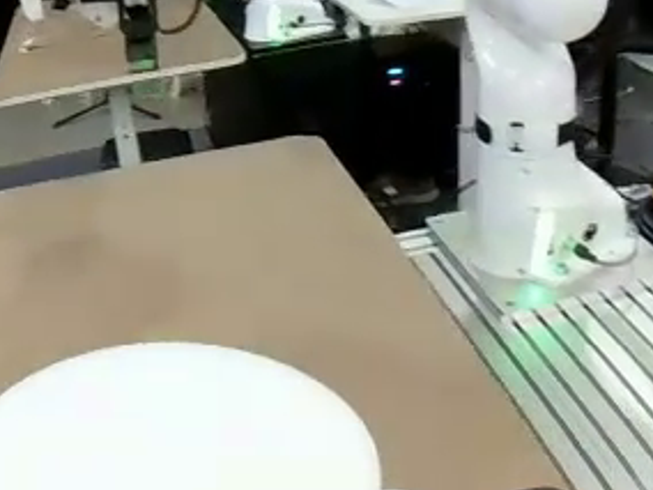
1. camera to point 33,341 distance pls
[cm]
About 68.9 centimetres
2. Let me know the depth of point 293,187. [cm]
About 92.6 centimetres
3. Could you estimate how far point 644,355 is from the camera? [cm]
About 83.4 centimetres
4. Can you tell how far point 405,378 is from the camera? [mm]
About 617 millimetres
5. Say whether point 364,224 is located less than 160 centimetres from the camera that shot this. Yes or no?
Yes
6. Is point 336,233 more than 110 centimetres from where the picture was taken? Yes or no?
No
